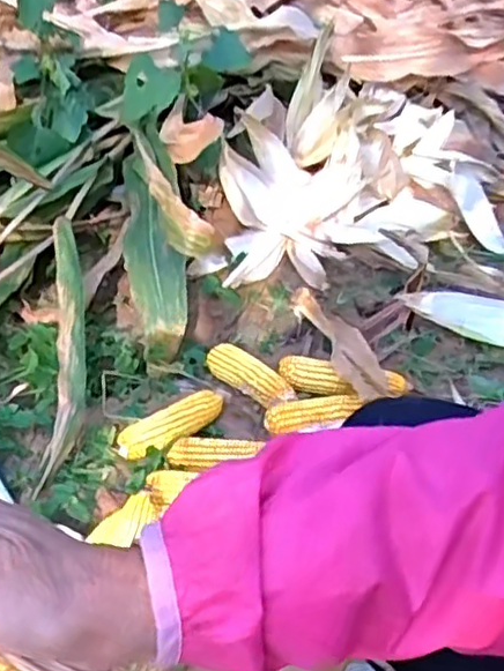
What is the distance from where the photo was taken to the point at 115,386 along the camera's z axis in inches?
41.61

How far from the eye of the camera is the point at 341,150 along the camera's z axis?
48.15 inches

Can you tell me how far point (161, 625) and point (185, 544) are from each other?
3.1 cm

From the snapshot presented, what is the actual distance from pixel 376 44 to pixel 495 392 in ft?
2.448

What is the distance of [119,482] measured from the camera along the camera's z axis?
0.926 metres

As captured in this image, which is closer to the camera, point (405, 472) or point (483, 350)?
point (405, 472)

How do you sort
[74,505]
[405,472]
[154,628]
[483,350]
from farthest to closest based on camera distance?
[483,350]
[74,505]
[405,472]
[154,628]

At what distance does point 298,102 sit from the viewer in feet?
4.652

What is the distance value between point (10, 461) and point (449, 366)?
63.4 cm

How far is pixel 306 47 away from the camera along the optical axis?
1.429 m

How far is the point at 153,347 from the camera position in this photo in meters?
1.064

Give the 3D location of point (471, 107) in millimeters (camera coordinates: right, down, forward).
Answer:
(444, -448, 1559)

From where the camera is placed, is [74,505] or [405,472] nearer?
[405,472]

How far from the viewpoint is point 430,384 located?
1065 mm

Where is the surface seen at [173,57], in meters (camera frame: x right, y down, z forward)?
(-0.140, -0.478, 1.353)

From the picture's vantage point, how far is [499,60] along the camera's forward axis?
4.735ft

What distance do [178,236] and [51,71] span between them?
0.438m

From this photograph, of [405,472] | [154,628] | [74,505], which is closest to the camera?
[154,628]

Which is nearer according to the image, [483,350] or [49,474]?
[49,474]

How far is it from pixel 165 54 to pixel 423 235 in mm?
557

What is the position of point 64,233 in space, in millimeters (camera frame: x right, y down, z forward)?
(-291, -148, 1134)

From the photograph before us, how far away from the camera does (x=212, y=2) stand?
57.22 inches

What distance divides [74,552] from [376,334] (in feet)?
2.957
